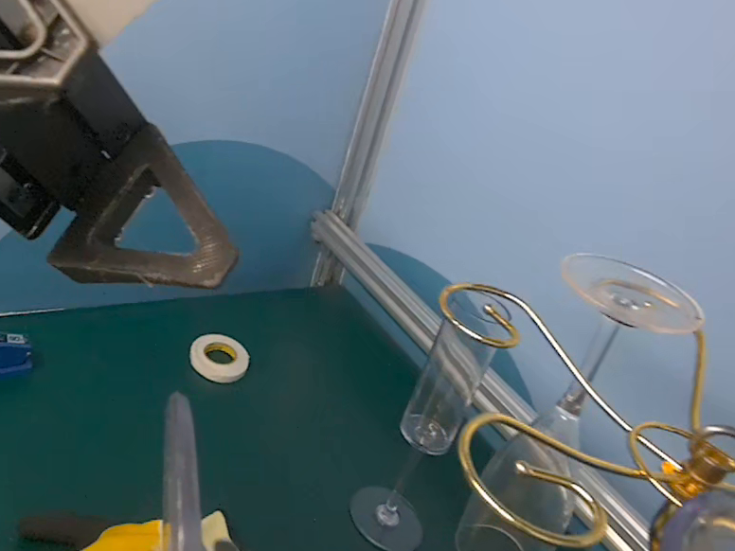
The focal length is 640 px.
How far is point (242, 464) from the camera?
0.69m

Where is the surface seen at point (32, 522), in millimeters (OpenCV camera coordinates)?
(-292, 206, 519)

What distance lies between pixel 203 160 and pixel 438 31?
0.34 meters

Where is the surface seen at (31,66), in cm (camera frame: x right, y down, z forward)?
(-8.7, -5.1, 14.8)

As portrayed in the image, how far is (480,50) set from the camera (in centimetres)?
83.2

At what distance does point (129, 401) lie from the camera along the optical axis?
2.301ft

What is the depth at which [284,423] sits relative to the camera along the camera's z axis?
2.509ft

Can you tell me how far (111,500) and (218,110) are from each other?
1.553ft

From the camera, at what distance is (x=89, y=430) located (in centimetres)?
64.5

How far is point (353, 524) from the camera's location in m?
0.68

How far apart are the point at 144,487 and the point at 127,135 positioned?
0.47m

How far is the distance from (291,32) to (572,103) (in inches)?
13.11

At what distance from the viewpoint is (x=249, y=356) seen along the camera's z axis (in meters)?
0.84

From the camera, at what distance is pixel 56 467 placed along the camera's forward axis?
59.1 centimetres

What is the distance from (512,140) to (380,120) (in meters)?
0.21

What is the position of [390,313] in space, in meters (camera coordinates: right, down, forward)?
(0.021, 0.047, 0.947)

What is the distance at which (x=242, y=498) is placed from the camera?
0.65 meters
